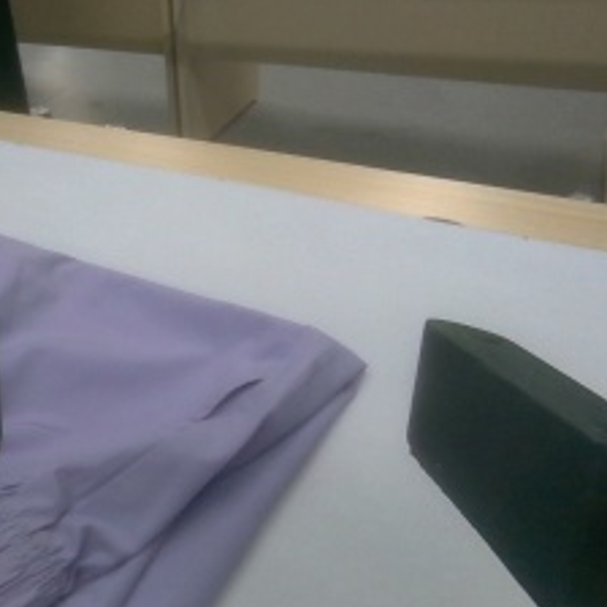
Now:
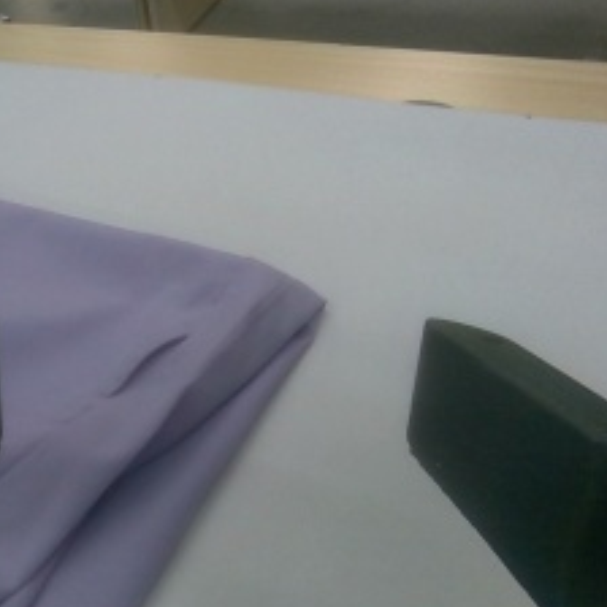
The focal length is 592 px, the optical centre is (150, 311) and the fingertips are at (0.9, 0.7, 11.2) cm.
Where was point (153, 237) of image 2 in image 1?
[229, 304]
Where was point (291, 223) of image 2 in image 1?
[336, 304]
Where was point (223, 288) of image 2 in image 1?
[288, 347]
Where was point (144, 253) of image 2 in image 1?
[223, 316]
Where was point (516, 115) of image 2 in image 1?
[515, 236]
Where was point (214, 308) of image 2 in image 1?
[281, 361]
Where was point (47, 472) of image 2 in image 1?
[161, 467]
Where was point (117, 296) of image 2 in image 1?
[201, 347]
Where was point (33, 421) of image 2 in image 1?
[140, 434]
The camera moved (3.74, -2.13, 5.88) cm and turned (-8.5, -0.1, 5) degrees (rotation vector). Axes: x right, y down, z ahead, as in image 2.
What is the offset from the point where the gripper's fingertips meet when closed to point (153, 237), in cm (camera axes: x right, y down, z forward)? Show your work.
In image 1: (229, 304)
Lens distortion: small
Without the rotation = (229, 304) rotated by (8.5, 0.1, -5) degrees = (226, 208)
Disparity in x = 226 - 153 = 73 px
Pixels from centre = 226 - 150 = 76 px
Depth = (focal length · move right - pixels from centre · move ahead) / disparity = (592 · 3.74 - 76 · 5.88) / 73 = (2214.08 - 446.88) / 73 = 1767.2 / 73 = 24.2 cm
Right of the camera = (x - centre x) · depth / focal length = (153 - 150) · 24.2 / 592 = 0.1 cm
Down from the camera = (y - centre y) · depth / focal length = (237 - 311) · 24.2 / 592 = -3.0 cm
From the fingertips = (right, down, depth) - fingertips = (0.1, -3.0, 24.2) - (0.9, 0.7, 11.2) = (-0.8, -3.7, 13.0) cm
Between the fingers? no
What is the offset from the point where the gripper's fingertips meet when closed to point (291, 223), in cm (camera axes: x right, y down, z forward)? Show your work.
In image 1: (336, 304)
Lens distortion: small
Without the rotation = (336, 304) rotated by (8.5, 0.1, -5) degrees = (335, 199)
Disparity in x = 335 - 291 = 44 px
Pixels from centre = 335 - 150 = 185 px
Depth = (focal length · move right - pixels from centre · move ahead) / disparity = (592 · 3.74 - 185 · 5.88) / 44 = (2214.08 - 1087.8) / 44 = 1126.28 / 44 = 25.6 cm
Right of the camera = (x - centre x) · depth / focal length = (291 - 150) · 25.6 / 592 = 6.1 cm
Down from the camera = (y - centre y) · depth / focal length = (223 - 311) · 25.6 / 592 = -3.8 cm
From the fingertips = (right, down, depth) - fingertips = (6.1, -3.8, 25.6) - (0.9, 0.7, 11.2) = (5.2, -4.5, 14.4) cm
Between the fingers? no
